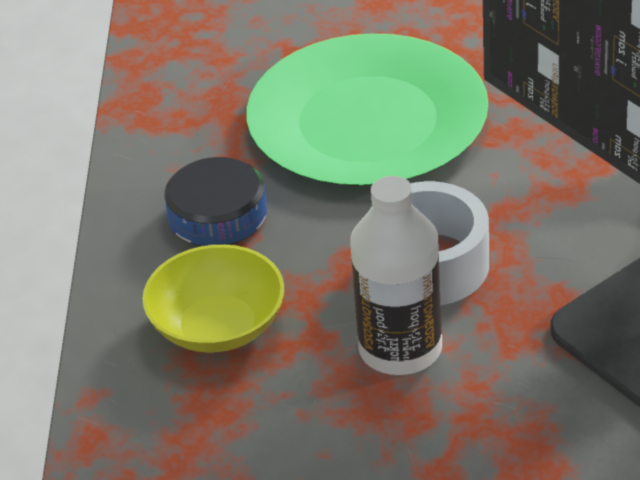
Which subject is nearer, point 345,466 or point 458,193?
point 345,466

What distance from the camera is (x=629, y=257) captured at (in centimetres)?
166.9

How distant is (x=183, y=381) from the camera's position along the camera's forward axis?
1.60 m

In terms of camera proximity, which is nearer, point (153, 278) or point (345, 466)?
point (345, 466)

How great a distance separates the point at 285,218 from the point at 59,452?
1.011ft

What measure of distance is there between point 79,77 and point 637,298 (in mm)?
1661

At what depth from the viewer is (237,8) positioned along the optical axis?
1.97 metres

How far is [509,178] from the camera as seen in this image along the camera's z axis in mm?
1754

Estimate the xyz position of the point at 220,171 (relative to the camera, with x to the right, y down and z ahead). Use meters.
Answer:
(-0.085, -0.058, 1.732)

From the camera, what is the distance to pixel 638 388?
154.6 cm

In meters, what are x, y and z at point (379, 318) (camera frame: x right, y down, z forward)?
(0.045, 0.060, 1.551)

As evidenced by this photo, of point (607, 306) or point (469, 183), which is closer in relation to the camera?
point (607, 306)

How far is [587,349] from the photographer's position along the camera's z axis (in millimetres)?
1581

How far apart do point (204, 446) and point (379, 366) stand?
152mm

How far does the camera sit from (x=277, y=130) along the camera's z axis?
1.81 metres

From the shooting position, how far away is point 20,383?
2.65 metres

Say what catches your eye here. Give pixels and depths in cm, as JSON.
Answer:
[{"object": "bottle", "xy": [396, 282], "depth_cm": 152.1}, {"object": "bowl", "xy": [214, 297], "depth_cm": 166.2}]

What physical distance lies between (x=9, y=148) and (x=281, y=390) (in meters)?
1.51
